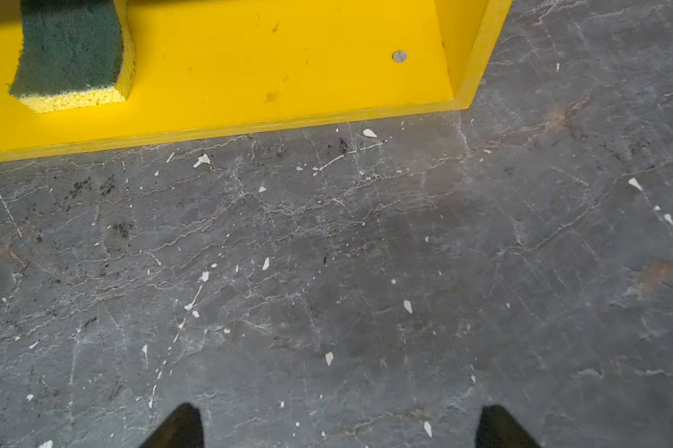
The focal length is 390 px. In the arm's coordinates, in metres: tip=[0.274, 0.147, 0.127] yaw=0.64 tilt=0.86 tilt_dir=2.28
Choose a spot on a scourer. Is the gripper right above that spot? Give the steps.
Scourer: pixel (75, 70)
Going straight down, the gripper lands at: (354, 393)
Offset right in the image ≈ -0.173 m
Offset up in the image ≈ 0.176 m
Image right, in the arm's axes = (cos(yaw), sin(yaw)) = (cos(0.64), sin(0.64)) = (0.802, 0.597)
Image up, in the arm's axes = (-sin(yaw), cos(yaw)) = (-0.597, 0.802)
Move = offset right × image right + offset up × image up = -0.173 × (0.802, 0.597) + 0.176 × (-0.597, 0.802) = (-0.244, 0.038) m
Goal = tip + move = (0.274, 0.147) + (-0.244, 0.038) = (0.030, 0.185) m
Distance to move = √((-0.244)² + 0.038²) = 0.247 m
Lined up (within 0.02 m)? 0.247 ≥ 0.02, so no
